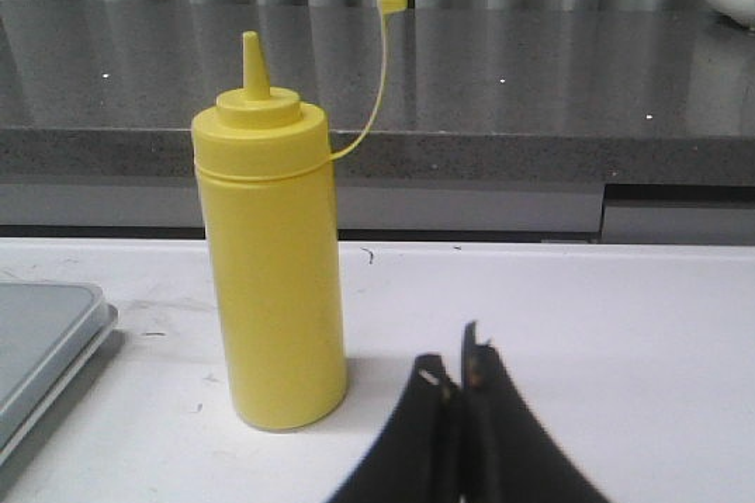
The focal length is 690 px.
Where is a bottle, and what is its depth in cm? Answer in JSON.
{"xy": [263, 167], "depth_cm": 30.3}
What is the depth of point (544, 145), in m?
0.520
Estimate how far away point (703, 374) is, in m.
0.412
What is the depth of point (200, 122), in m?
0.312
